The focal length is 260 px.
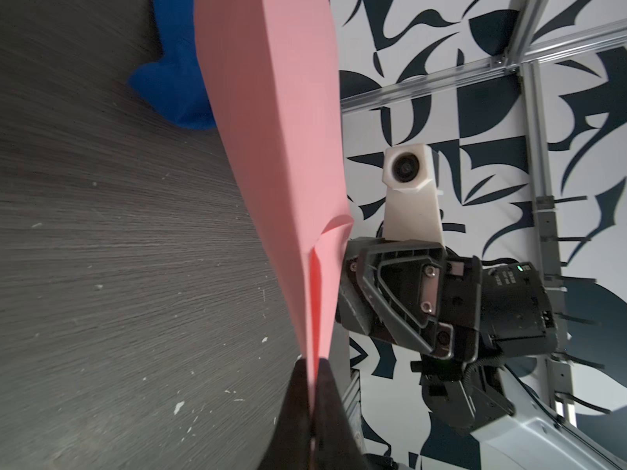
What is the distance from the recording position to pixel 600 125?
570mm

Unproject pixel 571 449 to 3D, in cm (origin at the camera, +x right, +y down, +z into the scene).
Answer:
(23.9, 18.6, 25.6)

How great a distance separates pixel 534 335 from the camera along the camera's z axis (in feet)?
0.722

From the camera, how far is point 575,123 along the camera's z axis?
58.6cm

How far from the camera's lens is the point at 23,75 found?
156 millimetres

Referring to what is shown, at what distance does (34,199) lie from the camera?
0.160 m

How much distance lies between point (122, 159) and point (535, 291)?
13.56 inches

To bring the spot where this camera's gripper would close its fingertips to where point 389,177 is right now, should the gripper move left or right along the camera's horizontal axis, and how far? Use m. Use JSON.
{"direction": "right", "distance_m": 0.061}

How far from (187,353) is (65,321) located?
110 millimetres

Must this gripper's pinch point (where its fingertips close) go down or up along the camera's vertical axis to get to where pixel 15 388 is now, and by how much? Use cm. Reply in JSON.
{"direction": "down", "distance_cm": 3.6}

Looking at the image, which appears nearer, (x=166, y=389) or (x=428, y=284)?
(x=428, y=284)

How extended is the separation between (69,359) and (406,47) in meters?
0.756

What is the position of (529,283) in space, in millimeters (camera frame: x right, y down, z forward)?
(171, 36, 214)

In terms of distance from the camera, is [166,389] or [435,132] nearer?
[166,389]

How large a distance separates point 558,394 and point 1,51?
0.938 meters

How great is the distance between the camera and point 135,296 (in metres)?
0.215

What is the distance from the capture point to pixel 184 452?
25.3cm

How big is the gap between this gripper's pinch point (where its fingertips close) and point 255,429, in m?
0.322

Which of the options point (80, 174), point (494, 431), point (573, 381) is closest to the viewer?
point (80, 174)

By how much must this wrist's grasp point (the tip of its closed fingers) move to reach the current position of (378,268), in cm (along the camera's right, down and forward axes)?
(3.9, -3.0, 5.4)

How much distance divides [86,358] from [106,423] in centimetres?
5.0

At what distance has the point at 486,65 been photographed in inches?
25.60

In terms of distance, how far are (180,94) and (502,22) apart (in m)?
0.689

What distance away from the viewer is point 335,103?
0.313 feet

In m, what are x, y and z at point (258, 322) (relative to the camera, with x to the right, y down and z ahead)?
(-0.076, 0.111, 0.361)

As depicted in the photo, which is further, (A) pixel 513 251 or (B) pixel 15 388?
(A) pixel 513 251

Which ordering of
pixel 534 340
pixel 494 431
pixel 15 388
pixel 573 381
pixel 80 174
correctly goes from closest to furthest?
pixel 15 388 → pixel 80 174 → pixel 534 340 → pixel 494 431 → pixel 573 381
